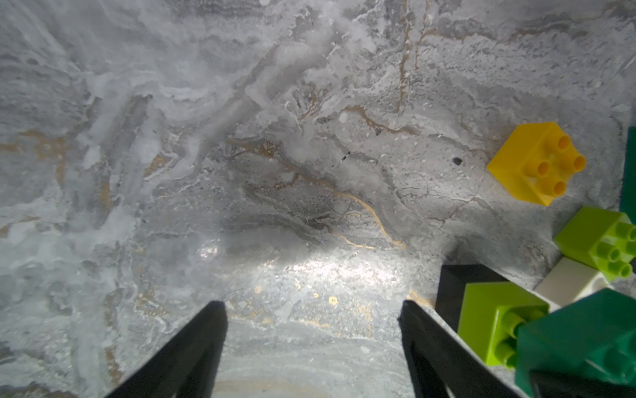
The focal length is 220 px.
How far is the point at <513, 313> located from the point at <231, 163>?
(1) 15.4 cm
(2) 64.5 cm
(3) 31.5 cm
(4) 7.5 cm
1
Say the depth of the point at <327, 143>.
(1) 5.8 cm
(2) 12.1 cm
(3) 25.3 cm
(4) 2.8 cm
2
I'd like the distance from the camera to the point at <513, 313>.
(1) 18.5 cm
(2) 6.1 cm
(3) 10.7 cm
3
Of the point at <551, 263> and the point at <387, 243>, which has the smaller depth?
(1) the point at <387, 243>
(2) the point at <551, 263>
1
